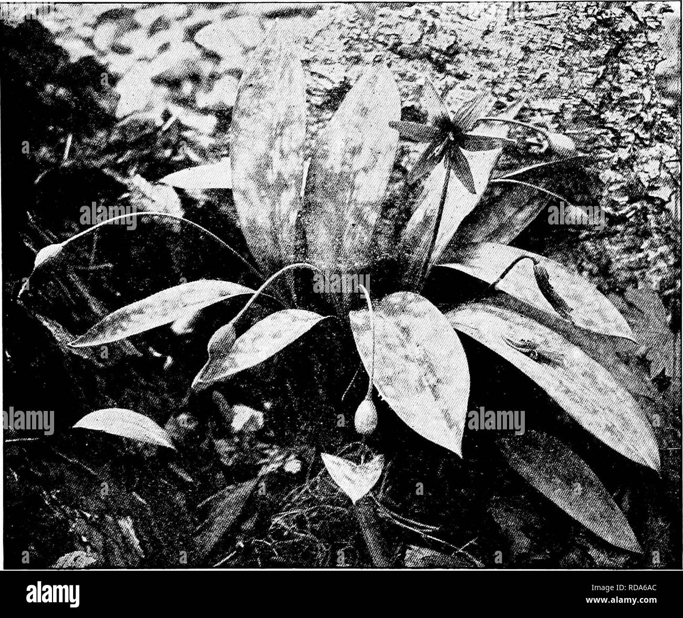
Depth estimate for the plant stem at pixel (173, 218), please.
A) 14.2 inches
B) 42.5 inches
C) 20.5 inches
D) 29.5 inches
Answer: C
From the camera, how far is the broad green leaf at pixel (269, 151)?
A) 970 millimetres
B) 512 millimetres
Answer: B
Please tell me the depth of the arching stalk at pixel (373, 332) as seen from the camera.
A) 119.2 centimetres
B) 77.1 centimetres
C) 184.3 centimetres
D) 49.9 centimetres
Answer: D
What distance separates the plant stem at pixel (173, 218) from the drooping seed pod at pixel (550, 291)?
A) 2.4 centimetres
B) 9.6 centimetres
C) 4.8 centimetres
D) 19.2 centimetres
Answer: D
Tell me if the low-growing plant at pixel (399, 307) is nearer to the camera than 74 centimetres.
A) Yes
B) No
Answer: A
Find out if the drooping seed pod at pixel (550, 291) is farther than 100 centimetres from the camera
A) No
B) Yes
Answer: A
